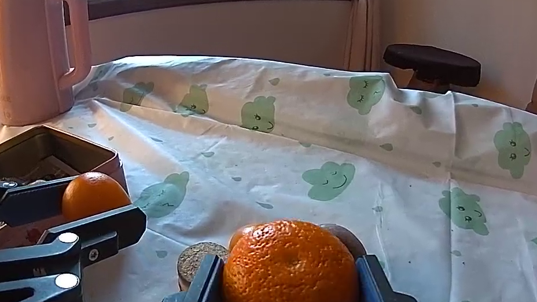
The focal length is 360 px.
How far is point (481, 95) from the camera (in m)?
2.134
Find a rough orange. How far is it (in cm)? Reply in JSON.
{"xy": [290, 285], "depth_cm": 10.0}
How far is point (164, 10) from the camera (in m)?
1.271
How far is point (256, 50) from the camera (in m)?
1.733
